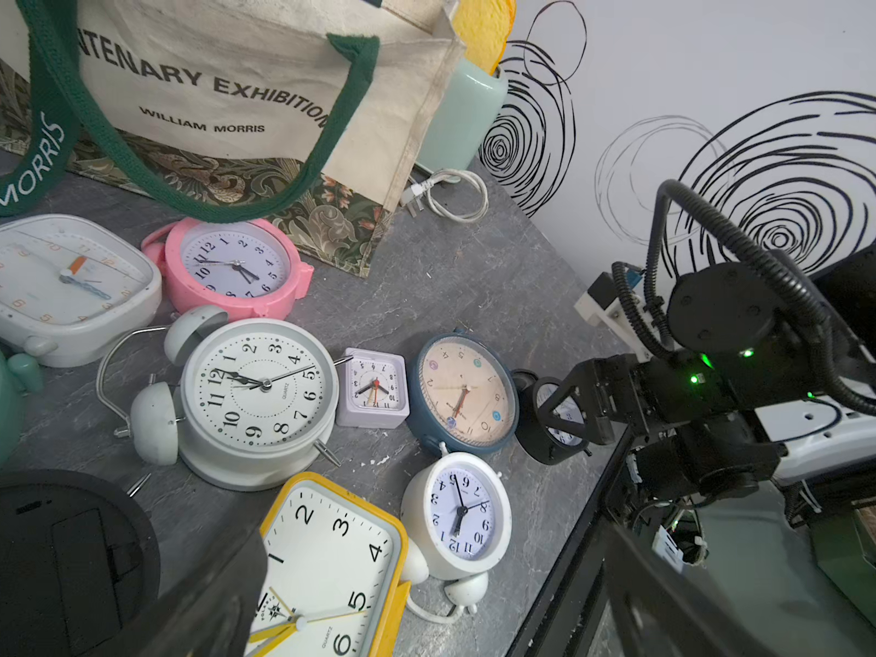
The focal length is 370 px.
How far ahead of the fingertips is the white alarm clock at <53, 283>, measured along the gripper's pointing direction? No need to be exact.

About 169 millimetres along the axis.

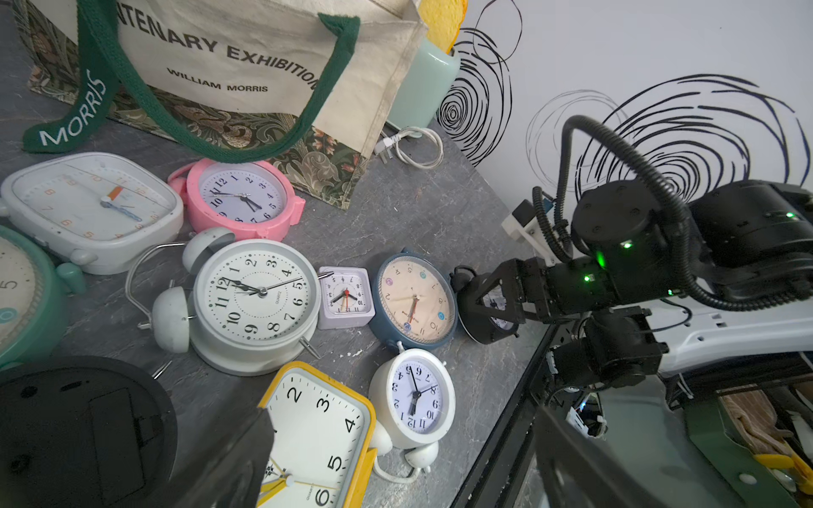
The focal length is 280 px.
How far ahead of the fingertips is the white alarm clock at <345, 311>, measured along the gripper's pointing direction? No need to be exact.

About 193 millimetres along the axis.

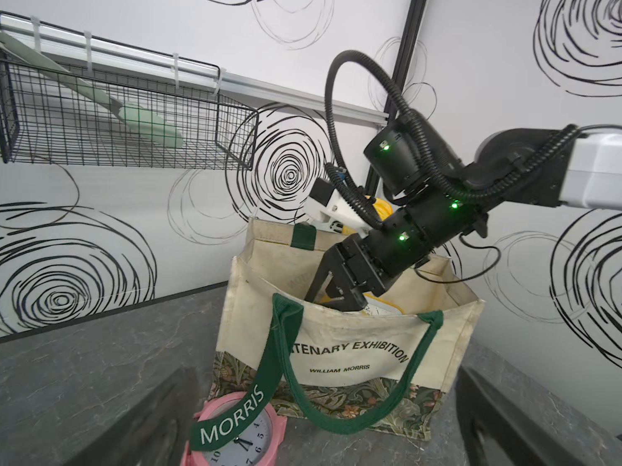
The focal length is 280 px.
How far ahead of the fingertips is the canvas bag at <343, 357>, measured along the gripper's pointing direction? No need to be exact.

About 172 millimetres along the axis.

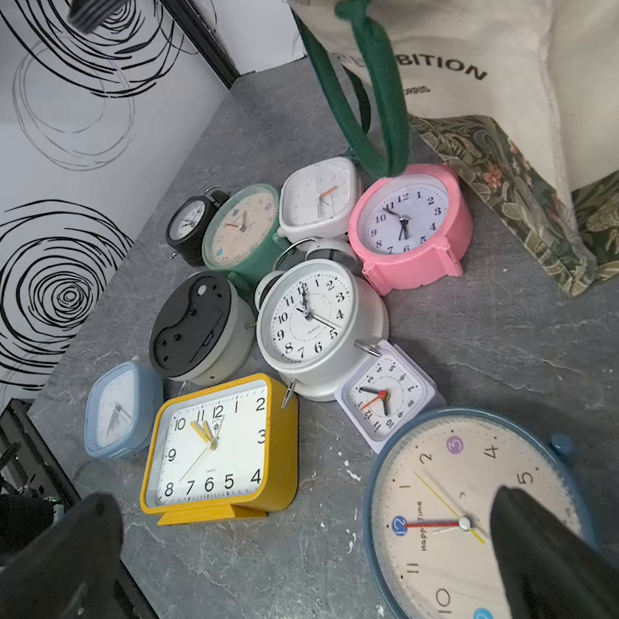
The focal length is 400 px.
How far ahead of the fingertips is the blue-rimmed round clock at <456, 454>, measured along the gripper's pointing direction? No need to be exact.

About 116 millimetres along the axis.

